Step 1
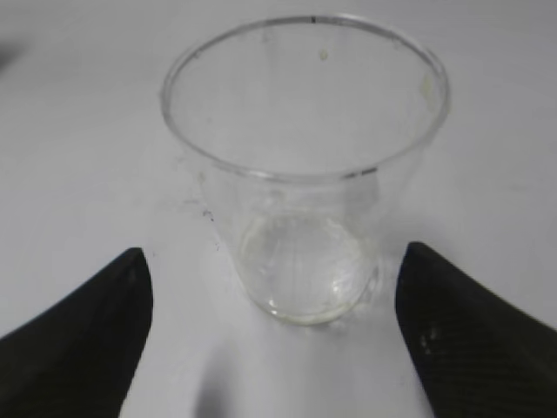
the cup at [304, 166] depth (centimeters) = 21.1
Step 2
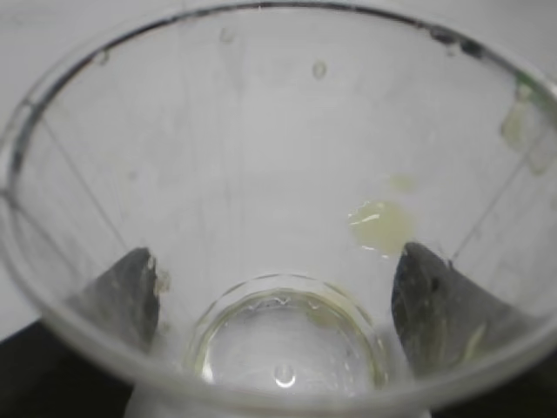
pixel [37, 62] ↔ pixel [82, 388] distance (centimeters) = 22.0
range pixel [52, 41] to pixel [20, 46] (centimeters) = 1.8
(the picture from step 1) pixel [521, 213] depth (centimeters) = 18.7
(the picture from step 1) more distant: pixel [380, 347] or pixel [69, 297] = pixel [380, 347]
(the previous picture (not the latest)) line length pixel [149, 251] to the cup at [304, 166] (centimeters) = 8.3
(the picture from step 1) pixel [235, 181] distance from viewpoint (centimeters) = 9.6
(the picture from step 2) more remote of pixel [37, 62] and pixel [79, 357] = pixel [37, 62]
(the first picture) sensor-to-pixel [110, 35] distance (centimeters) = 30.8
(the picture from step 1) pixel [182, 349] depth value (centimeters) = 15.4
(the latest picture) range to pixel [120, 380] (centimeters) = 9.7
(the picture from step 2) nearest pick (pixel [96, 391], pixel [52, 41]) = pixel [96, 391]
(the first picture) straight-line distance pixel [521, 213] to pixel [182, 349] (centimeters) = 15.1
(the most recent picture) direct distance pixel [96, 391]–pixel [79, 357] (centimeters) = 1.2
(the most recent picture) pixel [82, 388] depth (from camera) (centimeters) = 7.9
